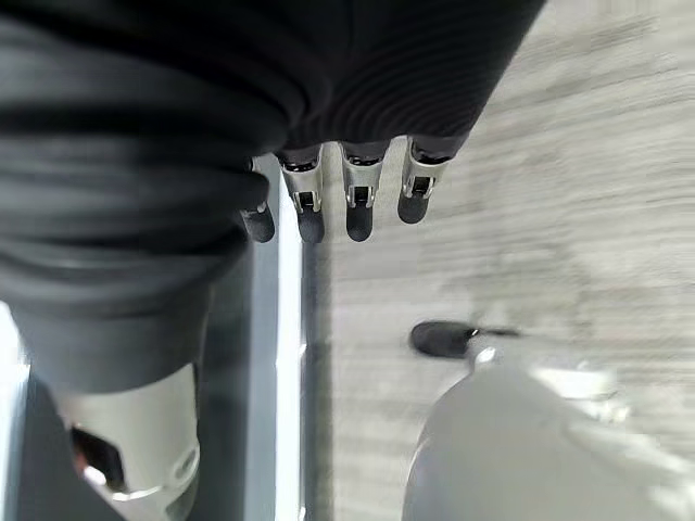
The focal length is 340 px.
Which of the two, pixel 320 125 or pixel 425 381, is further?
pixel 425 381

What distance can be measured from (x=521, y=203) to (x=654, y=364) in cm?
29.8

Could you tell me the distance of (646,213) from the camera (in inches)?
19.66

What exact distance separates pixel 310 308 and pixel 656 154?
1.896ft

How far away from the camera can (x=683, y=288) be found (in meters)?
0.477

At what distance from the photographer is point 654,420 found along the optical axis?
0.483m

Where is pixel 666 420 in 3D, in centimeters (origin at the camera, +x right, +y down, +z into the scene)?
(47.2, 19.7, 47.7)

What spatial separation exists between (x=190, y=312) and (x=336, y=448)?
68.1 cm

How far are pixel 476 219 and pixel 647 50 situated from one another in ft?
1.114

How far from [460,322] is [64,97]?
611 millimetres

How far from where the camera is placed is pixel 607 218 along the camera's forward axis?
1.705 ft

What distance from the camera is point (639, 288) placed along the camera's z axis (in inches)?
19.69

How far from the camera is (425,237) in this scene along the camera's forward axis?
625 mm

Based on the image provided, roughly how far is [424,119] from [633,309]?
615mm

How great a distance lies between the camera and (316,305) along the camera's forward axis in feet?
2.066

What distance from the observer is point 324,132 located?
6.5cm

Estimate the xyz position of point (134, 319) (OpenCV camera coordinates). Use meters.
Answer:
(-0.029, 0.006, 0.052)

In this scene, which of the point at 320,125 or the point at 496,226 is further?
the point at 496,226

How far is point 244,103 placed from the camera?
4.4 centimetres

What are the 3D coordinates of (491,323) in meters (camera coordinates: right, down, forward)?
(0.268, 0.074, 0.570)

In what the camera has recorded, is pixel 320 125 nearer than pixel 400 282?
Yes
